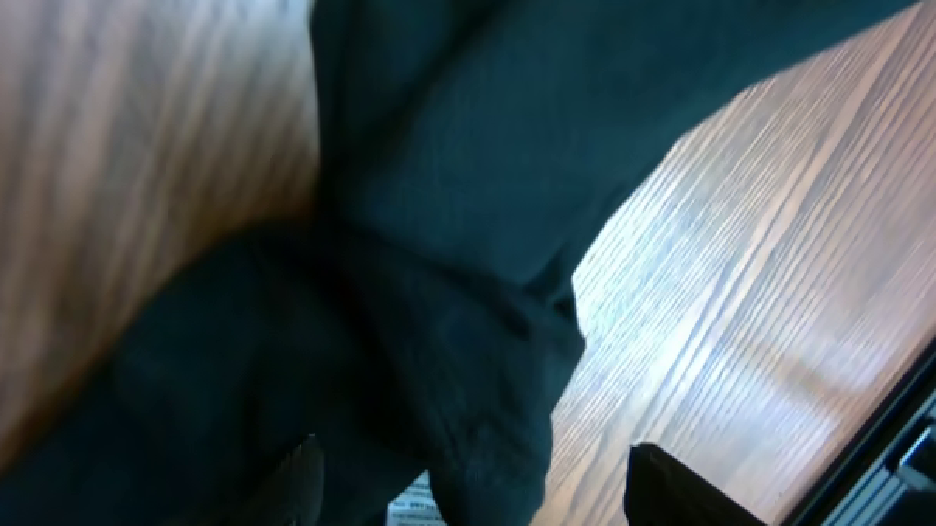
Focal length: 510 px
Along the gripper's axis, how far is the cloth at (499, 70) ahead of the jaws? 8.2 centimeters
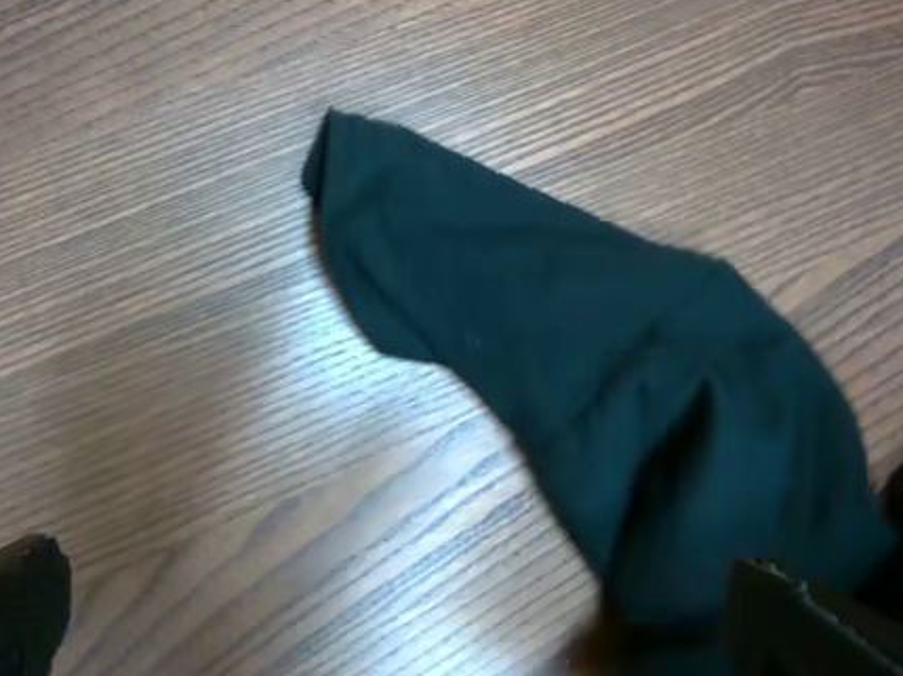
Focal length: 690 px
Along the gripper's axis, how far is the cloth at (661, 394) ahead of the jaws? 19.1 centimeters
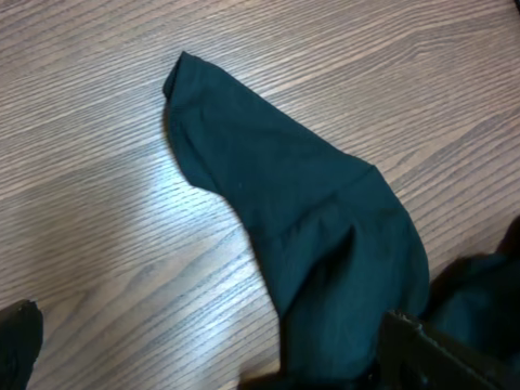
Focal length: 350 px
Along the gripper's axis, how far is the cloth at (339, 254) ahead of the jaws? 15.7 centimeters
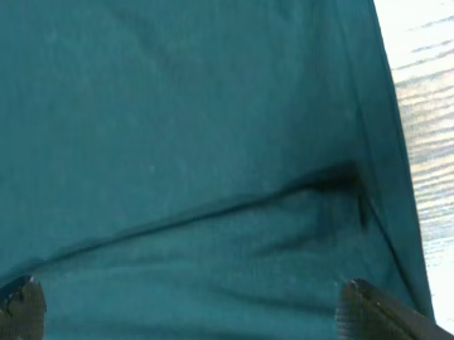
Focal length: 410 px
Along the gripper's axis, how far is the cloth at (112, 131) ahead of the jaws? 20.7 centimeters
